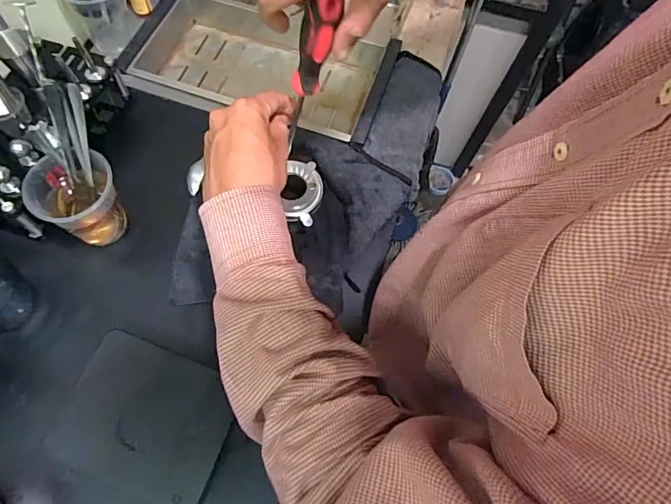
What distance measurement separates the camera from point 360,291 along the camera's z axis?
0.53 meters

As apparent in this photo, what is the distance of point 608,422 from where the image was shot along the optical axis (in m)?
0.20

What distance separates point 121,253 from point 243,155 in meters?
0.27

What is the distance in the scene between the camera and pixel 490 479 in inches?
8.50

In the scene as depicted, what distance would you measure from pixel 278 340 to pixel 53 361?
30.1 cm

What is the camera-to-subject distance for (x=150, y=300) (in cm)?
49.4

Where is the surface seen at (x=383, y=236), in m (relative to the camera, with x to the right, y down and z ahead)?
(0.058, -0.020, 0.556)

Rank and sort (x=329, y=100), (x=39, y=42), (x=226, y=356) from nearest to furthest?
(x=226, y=356) → (x=39, y=42) → (x=329, y=100)

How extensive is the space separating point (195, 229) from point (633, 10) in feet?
5.98

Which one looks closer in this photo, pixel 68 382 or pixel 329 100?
pixel 68 382

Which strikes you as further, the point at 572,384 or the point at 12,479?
the point at 12,479

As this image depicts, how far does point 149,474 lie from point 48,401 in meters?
0.13

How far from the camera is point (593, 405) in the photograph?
8.10 inches

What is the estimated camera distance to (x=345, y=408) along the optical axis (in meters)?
0.29

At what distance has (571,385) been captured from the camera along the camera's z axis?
8.55 inches

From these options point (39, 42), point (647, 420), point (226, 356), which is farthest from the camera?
point (39, 42)

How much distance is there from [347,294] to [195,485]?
24.9 cm

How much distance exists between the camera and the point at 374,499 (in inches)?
9.43

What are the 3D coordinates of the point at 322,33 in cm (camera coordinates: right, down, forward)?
(-1.1, -17.0, 33.9)

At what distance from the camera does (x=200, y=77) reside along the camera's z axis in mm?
684

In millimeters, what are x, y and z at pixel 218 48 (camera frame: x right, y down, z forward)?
(-195, -338, 711)

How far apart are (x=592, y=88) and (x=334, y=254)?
31.9 centimetres

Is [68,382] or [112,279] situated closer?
[68,382]
